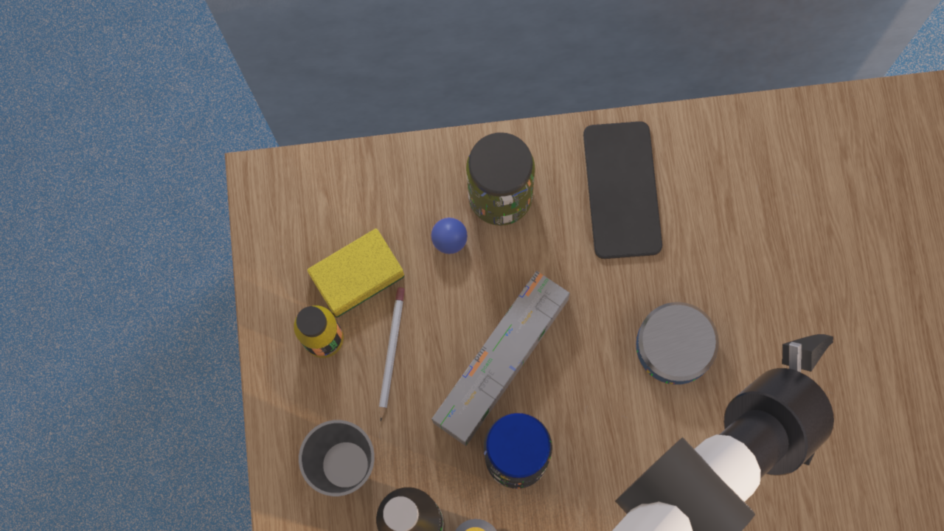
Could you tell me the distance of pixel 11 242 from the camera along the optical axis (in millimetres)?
2404

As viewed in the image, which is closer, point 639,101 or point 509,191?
point 509,191

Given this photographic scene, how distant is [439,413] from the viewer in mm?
1369

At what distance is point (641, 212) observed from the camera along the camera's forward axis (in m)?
1.448

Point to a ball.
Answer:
(449, 235)

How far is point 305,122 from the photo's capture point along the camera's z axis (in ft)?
6.424

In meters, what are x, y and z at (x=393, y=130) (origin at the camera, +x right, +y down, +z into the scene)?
(-0.122, -0.210, 2.032)

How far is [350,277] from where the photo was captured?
141.6cm

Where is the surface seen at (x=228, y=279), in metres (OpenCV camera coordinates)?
(-0.442, 0.025, 2.379)

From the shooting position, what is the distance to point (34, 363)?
235.0cm

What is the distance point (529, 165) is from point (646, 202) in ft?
0.569

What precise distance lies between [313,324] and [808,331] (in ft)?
1.751

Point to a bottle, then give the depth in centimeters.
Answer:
[318, 331], 133.2 centimeters

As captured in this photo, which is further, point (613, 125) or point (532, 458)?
point (613, 125)

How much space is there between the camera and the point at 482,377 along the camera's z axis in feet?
4.516

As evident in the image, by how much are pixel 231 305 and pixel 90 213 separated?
321mm

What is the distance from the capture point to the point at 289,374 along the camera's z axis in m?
1.422

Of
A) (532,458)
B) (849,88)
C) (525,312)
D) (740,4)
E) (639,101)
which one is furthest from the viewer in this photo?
(639,101)

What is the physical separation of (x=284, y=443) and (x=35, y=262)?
1.171 m
